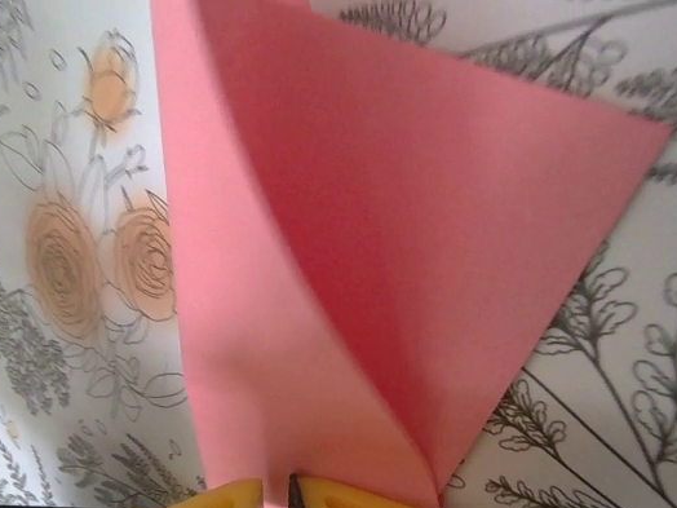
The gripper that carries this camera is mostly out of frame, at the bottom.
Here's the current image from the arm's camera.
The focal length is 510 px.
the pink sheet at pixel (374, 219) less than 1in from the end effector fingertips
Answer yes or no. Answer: no
